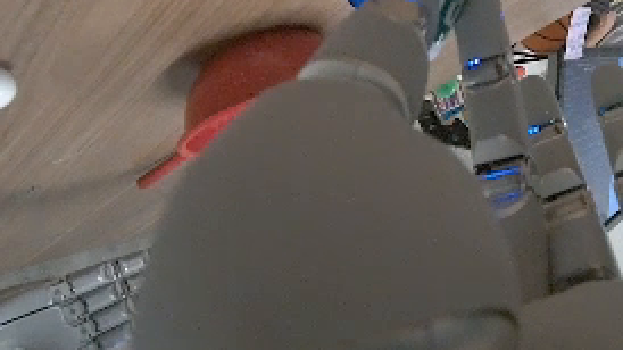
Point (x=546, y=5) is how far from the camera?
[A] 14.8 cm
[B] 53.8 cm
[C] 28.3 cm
B
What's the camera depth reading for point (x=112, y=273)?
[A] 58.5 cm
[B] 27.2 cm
A
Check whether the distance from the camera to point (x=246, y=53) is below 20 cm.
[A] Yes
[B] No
B
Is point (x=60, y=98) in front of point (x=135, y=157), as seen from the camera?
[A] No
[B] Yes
B
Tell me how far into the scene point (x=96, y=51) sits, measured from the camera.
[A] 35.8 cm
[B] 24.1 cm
A
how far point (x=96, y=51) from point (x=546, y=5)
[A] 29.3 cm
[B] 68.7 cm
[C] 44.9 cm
C
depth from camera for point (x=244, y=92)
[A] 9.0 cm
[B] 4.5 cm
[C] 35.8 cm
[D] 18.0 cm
C
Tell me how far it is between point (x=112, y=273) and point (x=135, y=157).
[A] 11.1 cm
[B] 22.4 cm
A
